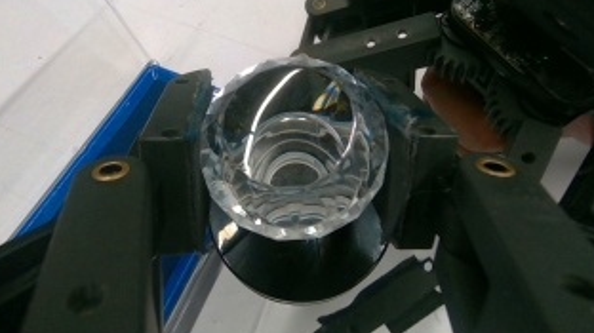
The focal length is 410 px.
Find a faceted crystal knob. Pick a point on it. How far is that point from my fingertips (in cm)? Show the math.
Where the fingertips would meet: at (279, 113), depth ≈ 10.8 cm
Faceted crystal knob: at (292, 126), depth ≈ 10.1 cm
Forward = object depth - fingertip depth = 10.1 - 10.8 = -0.7 cm
Right of the fingertips ≈ 0.3 cm
Down from the fingertips ≈ 0.3 cm
Straight-line distance = sqrt(forward^2 + right^2 + down^2) = sqrt((-0.7)^2 + 0.3^2 + 0.3^2) = 0.8 cm
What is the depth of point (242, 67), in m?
0.267
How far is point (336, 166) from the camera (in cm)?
9.4
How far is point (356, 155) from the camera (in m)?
0.093
